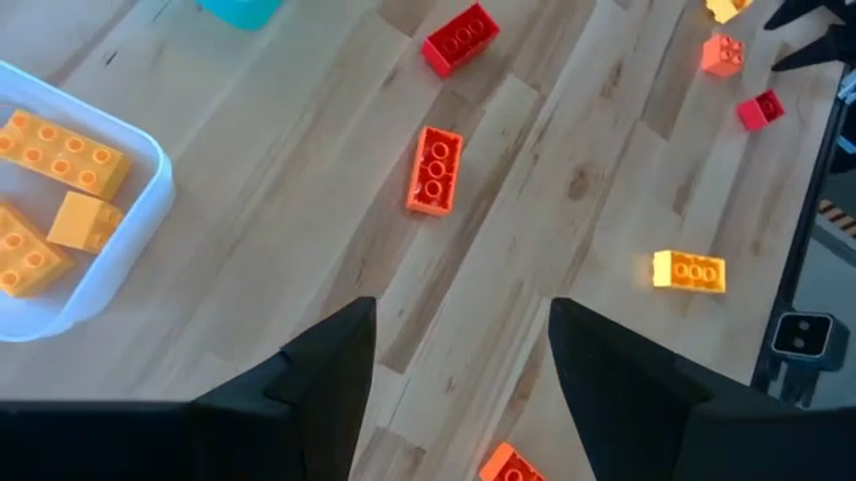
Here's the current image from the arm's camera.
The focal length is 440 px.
Q: If this image were projected onto a thin translucent screen, which side of the small yellow block at (685, 271) would the orange-red block at (432, 178) seem to be on, left or right, to someone standing beside the projector? Return JSON.
A: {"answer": "left"}
Q: If this photo were flipped upside down, would the orange-red block at (432, 178) appear above the orange block at (34, 261)? Return JSON.
A: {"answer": "no"}
Q: When the small yellow block at (685, 271) is pulled away from the orange block at (34, 261), which side of the small yellow block at (685, 271) goes last, left or right? Return JSON.
A: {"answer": "left"}
Q: Calling sorted(objects, key=lambda o: o.y) on pixel coordinates with y pointing down, which is first, the orange-red block at (432, 178) or the small yellow block at (685, 271)? Return JSON.
A: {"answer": "the orange-red block"}
Q: Would pushing the orange-red block at (432, 178) away from the orange block at (34, 261) send it rightward in this image? Return JSON.
A: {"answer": "yes"}
Q: Does the small yellow block at (685, 271) fall short of being as close to the camera as the orange block at (34, 261)? Return JSON.
A: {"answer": "yes"}
